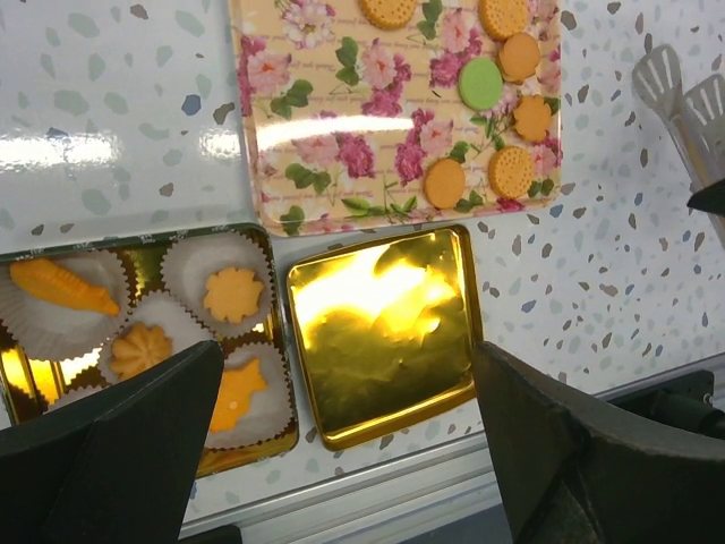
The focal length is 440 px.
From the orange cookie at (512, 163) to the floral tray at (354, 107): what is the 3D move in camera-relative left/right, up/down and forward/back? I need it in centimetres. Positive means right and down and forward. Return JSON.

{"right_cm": -14.5, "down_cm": -3.3, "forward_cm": -5.1}

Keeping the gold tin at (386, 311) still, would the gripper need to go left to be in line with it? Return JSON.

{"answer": false}

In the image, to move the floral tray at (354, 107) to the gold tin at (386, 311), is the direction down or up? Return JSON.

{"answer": "down"}

